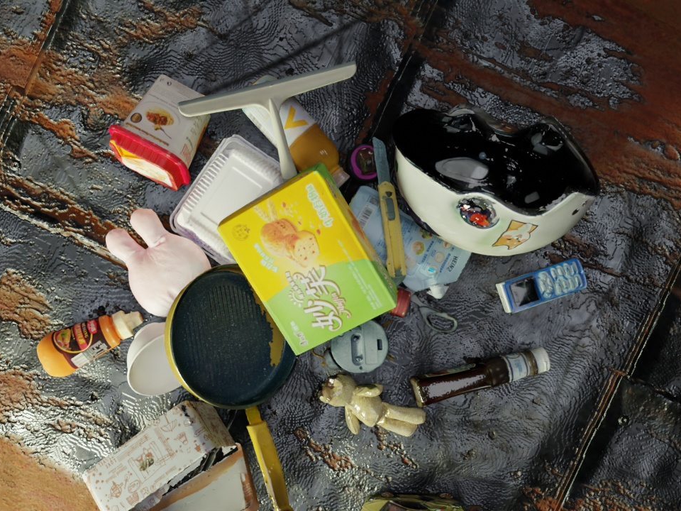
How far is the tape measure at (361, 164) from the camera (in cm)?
95.0
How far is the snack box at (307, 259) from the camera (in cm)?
86.3
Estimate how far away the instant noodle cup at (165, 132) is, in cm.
92.2
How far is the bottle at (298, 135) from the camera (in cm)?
93.6
